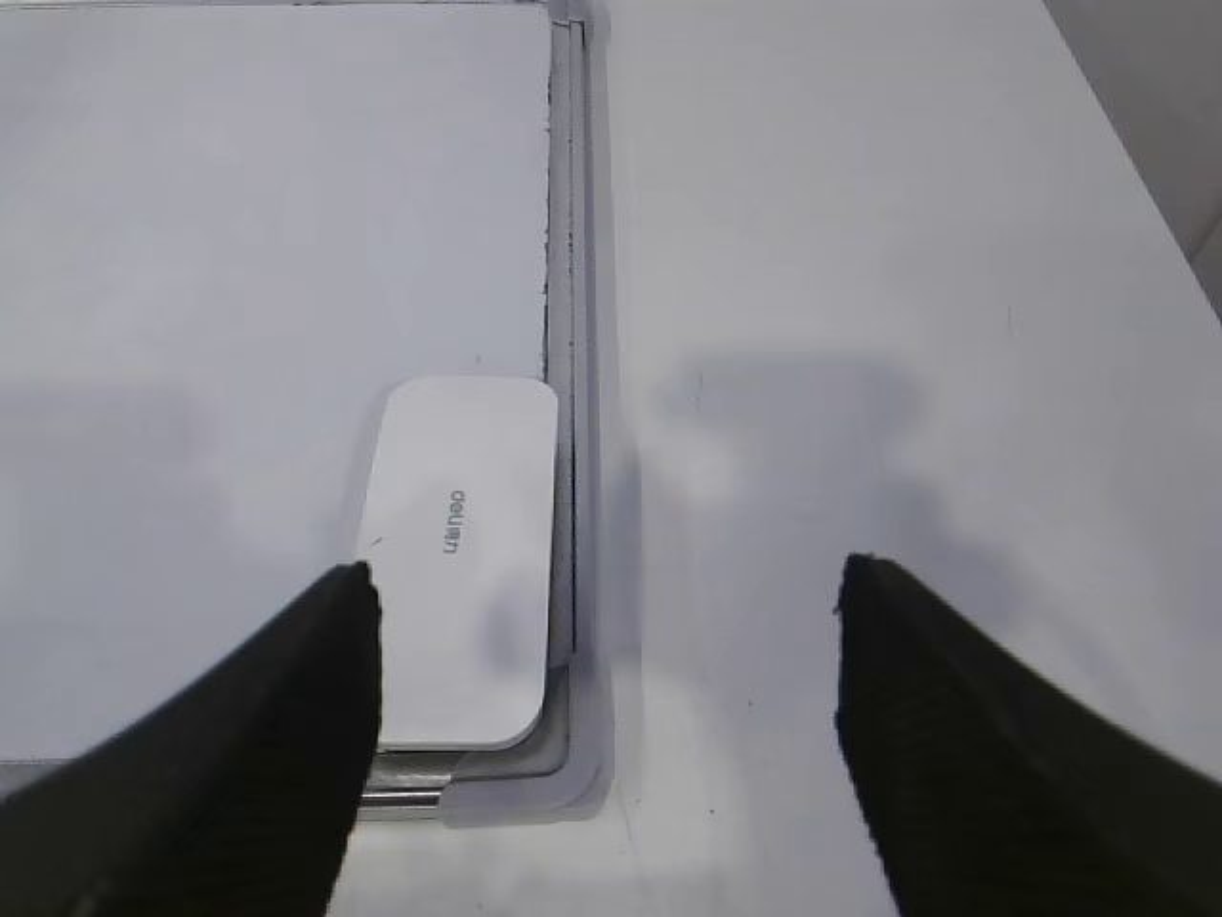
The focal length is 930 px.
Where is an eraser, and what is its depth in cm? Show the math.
Position in the image: (463, 554)
Edge pixels: (366, 560), (551, 568)
Apparent size = √((551 - 366)² + (568 - 560)²) = 185 px
Physical size ≈ 5.6 cm
Depth = focal length × physical size / apparent size = 930 × 5.6 / 185 = 28.2 cm
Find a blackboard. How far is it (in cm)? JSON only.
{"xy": [231, 230], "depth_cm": 42.2}
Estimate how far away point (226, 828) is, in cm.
7.6
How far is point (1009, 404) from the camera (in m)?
0.378
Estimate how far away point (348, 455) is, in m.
0.351
